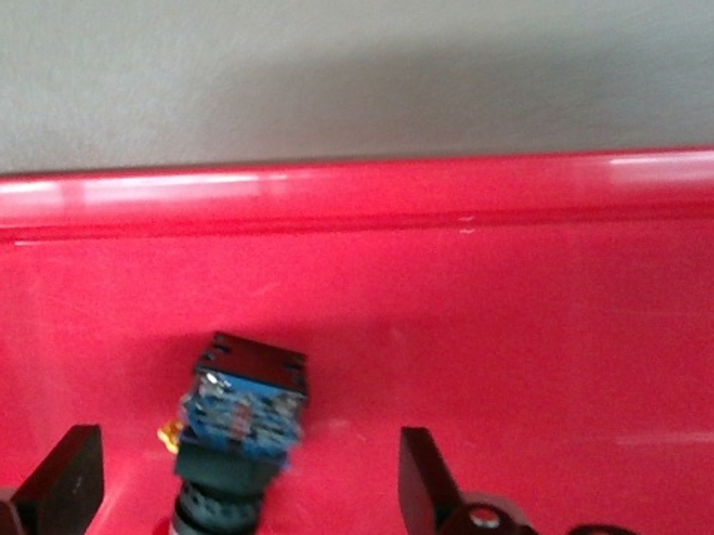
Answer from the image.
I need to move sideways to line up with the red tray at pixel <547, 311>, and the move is 9.4 centimeters to the right.
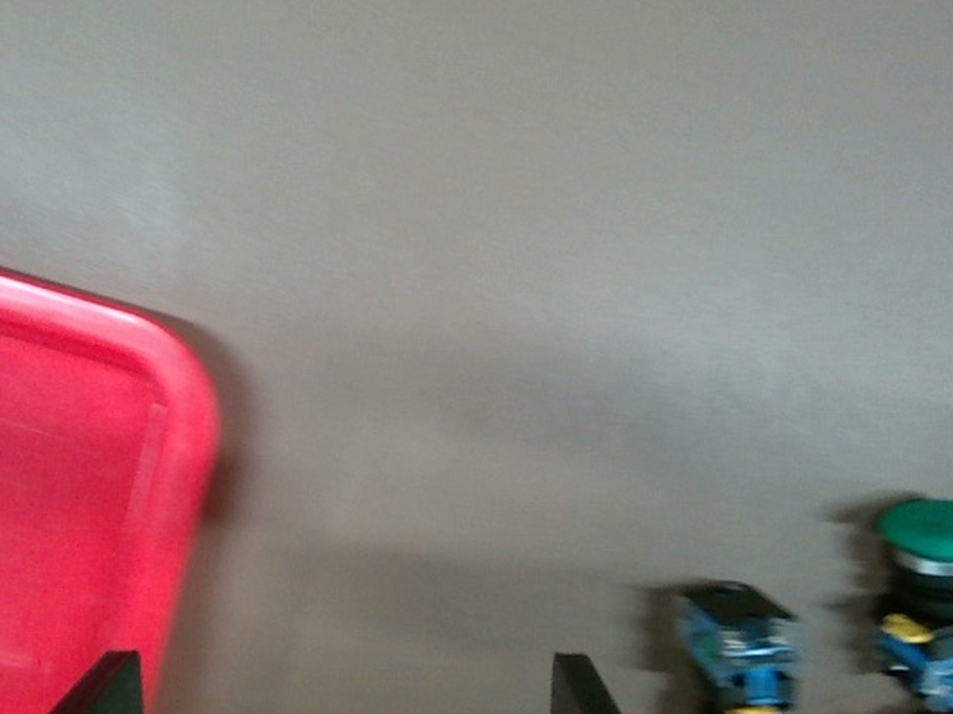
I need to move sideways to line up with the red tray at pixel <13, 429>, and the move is 12.7 centimeters to the left.
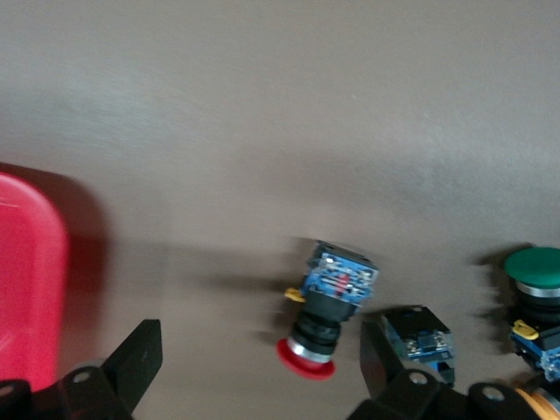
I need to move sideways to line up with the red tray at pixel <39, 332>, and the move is 12.6 centimeters to the left.
